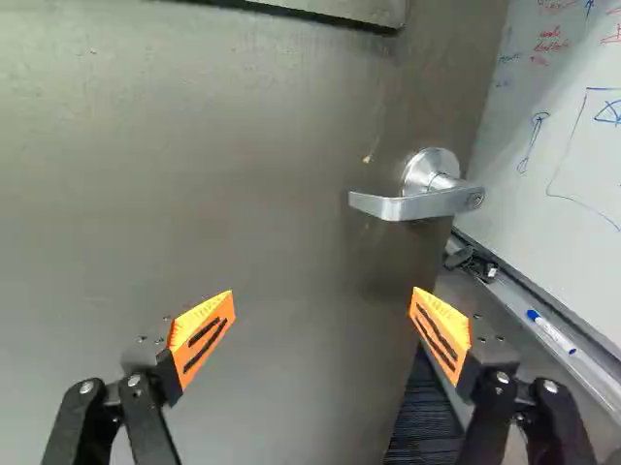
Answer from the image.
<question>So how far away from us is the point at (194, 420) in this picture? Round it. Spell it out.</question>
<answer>Thirty-two centimetres.</answer>
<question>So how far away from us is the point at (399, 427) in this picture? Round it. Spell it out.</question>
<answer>Ninety-two centimetres.</answer>
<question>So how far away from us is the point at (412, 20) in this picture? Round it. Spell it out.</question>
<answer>Twenty-one centimetres.</answer>
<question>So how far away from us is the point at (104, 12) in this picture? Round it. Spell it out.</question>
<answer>Fourteen centimetres.</answer>
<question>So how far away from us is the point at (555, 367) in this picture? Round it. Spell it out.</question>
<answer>Fifty-two centimetres.</answer>
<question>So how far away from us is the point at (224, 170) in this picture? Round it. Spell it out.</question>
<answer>Twenty-one centimetres.</answer>
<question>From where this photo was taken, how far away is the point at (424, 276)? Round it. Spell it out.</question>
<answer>Thirty-eight centimetres.</answer>
